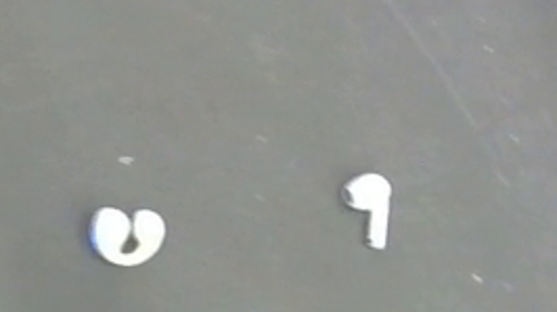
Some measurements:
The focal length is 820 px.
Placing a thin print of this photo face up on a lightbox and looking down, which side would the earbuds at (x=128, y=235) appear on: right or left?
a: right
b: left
b
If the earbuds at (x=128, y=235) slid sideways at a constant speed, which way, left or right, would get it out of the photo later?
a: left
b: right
b
